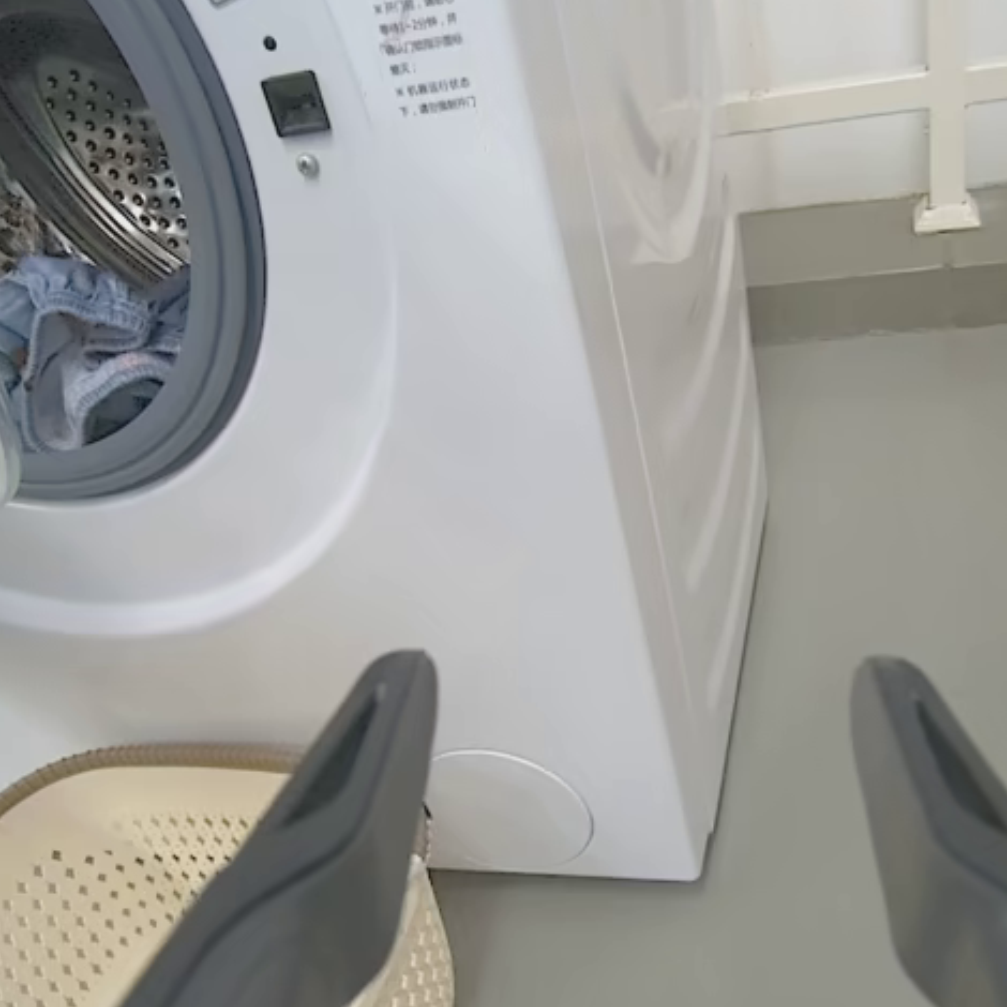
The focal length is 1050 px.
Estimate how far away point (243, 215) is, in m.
0.42
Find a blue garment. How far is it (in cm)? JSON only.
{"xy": [84, 335], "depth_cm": 51.1}
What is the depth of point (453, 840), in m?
0.59
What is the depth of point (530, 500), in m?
0.45
